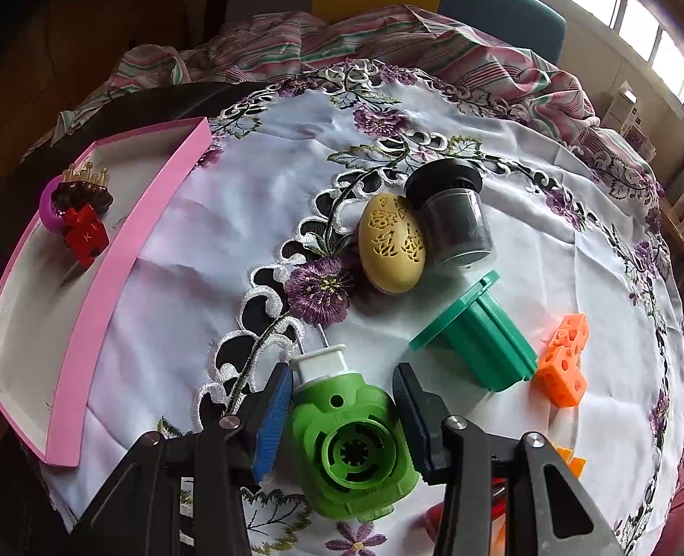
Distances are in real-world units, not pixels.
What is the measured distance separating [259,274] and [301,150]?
0.437ft

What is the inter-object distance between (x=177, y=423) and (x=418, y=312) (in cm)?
15.2

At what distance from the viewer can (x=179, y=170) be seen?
0.616 feet

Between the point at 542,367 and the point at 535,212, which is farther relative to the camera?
the point at 535,212

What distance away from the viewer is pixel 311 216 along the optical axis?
0.626 feet

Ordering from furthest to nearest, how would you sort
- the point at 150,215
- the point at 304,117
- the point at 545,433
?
the point at 304,117 → the point at 150,215 → the point at 545,433

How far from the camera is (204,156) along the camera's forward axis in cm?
22.1

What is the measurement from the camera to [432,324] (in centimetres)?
12.6

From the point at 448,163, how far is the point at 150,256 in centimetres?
21.1

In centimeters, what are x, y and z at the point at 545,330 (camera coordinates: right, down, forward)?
(14.9, 3.6, 16.0)

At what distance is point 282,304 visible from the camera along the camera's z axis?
155 mm

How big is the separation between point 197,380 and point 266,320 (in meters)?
0.052

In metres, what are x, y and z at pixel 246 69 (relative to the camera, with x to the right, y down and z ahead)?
(-0.197, -0.439, 0.431)

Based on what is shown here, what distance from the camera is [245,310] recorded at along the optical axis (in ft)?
0.495

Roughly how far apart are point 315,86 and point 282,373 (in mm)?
357

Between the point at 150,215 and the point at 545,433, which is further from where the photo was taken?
the point at 150,215

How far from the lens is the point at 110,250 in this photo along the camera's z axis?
0.124 meters

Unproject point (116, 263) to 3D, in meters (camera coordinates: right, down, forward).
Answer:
(-0.143, -0.012, 0.132)

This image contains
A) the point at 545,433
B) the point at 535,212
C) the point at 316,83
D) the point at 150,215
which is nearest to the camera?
the point at 545,433

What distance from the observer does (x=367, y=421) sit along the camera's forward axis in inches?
3.50

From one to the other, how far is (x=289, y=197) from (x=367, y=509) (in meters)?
0.198

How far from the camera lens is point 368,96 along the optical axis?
0.301 metres

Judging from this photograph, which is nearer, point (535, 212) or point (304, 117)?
point (535, 212)
